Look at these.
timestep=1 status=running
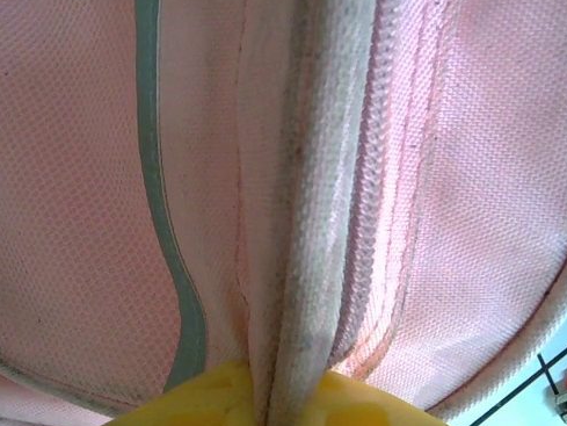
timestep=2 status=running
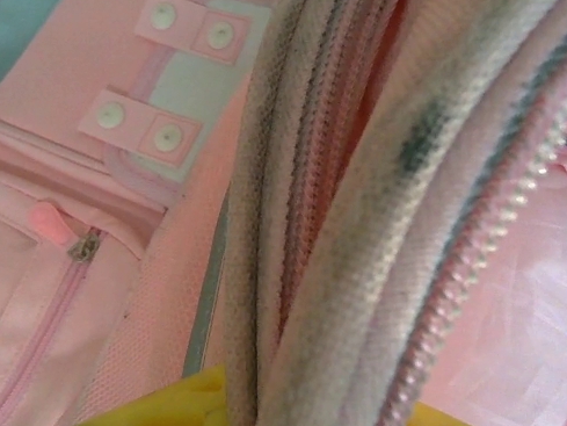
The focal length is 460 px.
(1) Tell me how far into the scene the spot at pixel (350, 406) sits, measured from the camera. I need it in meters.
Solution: 0.053 m
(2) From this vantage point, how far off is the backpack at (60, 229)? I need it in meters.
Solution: 0.192 m
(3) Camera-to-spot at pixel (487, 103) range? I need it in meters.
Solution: 0.056 m
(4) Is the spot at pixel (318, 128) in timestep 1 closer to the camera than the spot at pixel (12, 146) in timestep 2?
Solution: yes
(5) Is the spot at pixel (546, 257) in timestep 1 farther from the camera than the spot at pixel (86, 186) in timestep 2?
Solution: no
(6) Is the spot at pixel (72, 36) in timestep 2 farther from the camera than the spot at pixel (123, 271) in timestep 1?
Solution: yes
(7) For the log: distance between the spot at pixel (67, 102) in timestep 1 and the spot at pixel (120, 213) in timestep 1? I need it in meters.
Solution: 0.033 m
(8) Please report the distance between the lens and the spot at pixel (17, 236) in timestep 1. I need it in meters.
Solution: 0.119 m
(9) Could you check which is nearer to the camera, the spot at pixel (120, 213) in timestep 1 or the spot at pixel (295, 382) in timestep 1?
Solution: the spot at pixel (295, 382) in timestep 1
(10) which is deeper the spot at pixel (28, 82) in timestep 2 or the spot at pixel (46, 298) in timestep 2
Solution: the spot at pixel (28, 82) in timestep 2
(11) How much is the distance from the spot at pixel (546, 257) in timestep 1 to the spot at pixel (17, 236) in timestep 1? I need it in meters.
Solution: 0.127 m
